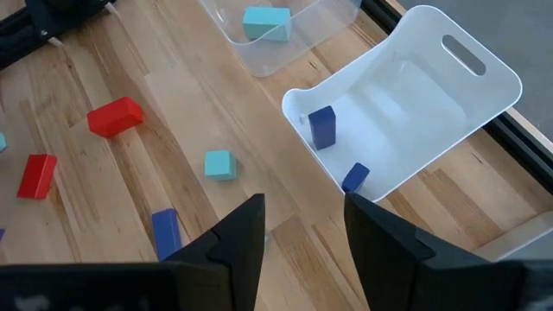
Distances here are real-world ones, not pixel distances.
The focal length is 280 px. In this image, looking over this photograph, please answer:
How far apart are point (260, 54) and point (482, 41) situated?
1402 mm

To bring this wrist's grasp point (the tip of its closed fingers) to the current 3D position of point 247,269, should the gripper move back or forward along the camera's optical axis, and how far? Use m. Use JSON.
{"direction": "back", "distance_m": 0.034}

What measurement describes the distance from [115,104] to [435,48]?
1.332 ft

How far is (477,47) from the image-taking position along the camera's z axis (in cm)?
27.0

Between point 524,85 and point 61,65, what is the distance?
5.231 feet

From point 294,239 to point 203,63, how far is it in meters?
0.28

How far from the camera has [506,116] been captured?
0.31 metres

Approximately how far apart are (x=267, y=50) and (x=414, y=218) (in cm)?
25.7

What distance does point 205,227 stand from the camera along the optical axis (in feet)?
1.11

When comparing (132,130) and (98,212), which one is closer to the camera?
(98,212)

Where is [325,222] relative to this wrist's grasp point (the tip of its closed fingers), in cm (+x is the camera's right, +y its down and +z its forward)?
(3.9, 5.7, 21.1)

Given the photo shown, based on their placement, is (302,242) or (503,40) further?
(503,40)

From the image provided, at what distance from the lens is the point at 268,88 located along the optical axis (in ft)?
1.25

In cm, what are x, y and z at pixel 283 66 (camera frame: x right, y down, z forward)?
(0.2, -12.6, 38.9)

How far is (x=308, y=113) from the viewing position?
0.34 m

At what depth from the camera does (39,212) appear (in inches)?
14.84

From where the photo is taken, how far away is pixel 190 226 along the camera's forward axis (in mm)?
341

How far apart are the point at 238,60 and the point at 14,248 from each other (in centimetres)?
39.1

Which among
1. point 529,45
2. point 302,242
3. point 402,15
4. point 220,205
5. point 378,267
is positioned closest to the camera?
point 378,267

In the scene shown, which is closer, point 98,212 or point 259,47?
point 259,47

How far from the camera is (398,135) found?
335mm

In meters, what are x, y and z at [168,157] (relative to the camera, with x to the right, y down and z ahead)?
(-0.152, 0.001, 0.373)

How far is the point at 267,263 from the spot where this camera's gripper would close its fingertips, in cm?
23.3

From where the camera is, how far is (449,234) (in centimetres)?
29.8

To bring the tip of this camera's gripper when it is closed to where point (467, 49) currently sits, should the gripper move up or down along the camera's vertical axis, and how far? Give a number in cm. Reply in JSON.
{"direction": "up", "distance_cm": 12.6}

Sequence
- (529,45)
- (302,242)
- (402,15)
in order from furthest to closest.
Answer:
1. (529,45)
2. (402,15)
3. (302,242)

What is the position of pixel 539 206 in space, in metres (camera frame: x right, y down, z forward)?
(0.272, 0.052, 0.294)
